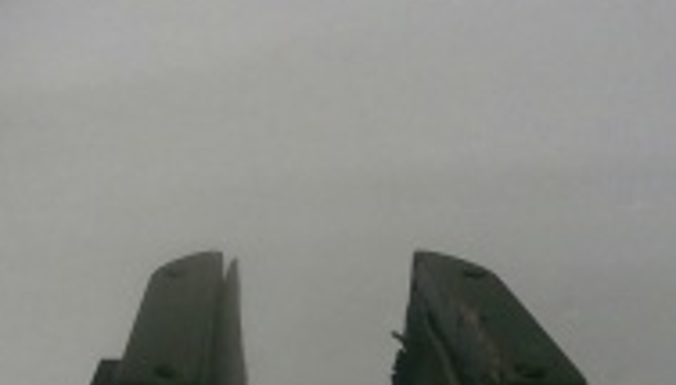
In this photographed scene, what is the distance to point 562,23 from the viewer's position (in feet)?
0.736

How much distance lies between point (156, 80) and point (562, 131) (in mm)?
123

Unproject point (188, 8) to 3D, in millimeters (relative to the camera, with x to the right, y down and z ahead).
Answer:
(-51, -62, 266)

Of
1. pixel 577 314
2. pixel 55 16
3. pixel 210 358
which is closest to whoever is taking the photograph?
pixel 210 358

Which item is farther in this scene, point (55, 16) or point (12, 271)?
point (55, 16)

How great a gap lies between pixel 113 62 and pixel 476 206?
134mm

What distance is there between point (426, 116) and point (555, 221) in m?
0.047

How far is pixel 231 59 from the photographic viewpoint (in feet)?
0.805

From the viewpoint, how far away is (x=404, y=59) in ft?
0.750

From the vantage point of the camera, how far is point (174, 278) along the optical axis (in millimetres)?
94

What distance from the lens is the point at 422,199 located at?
0.196 meters

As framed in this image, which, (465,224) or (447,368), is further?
(465,224)

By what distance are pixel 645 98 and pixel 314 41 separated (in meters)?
0.093

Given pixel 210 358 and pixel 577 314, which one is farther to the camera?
pixel 577 314

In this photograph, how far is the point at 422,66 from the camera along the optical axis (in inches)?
8.86

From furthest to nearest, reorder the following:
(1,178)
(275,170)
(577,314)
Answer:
(1,178) → (275,170) → (577,314)

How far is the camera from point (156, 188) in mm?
218

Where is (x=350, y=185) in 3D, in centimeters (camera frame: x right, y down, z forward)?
(0.3, -0.2, 20.4)

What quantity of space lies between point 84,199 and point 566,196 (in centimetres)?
13.0

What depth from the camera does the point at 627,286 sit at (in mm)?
171

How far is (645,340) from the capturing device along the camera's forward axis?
0.535 feet

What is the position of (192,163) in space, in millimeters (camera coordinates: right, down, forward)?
(-42, -8, 221)

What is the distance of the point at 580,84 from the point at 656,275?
59 mm
